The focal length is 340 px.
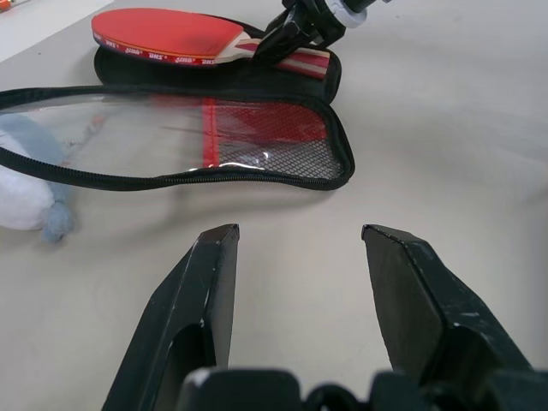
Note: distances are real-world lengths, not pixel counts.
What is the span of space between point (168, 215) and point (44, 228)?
0.070m

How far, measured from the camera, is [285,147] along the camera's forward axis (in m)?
0.251

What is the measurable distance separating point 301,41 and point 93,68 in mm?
212

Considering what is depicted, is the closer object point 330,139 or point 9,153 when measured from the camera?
point 9,153

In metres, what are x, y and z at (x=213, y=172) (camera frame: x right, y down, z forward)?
(-0.037, -0.021, 0.207)

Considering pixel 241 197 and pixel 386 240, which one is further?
pixel 241 197

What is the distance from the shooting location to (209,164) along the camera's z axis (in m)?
0.235

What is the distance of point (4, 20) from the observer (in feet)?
1.359

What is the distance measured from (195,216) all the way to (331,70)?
0.650 ft

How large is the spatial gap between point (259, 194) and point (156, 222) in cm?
7.3

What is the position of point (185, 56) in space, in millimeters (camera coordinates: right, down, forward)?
(-79, -134, 298)

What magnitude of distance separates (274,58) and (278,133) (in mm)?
97

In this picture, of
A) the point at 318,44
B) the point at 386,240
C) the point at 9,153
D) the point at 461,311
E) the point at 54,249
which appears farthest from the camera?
the point at 318,44

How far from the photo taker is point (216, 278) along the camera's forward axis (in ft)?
0.223

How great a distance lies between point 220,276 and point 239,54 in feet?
0.956

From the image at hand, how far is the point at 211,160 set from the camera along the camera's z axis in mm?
237

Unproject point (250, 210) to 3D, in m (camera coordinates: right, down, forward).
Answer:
(-0.017, 0.002, 0.235)

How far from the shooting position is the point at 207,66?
1.000 ft

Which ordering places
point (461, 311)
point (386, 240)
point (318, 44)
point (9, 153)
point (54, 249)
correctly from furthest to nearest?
point (318, 44) → point (54, 249) → point (9, 153) → point (386, 240) → point (461, 311)

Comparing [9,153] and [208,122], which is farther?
[208,122]

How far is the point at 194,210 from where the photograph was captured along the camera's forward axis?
9.01 inches

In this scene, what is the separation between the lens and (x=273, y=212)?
0.236 metres

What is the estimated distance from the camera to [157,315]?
0.204 feet
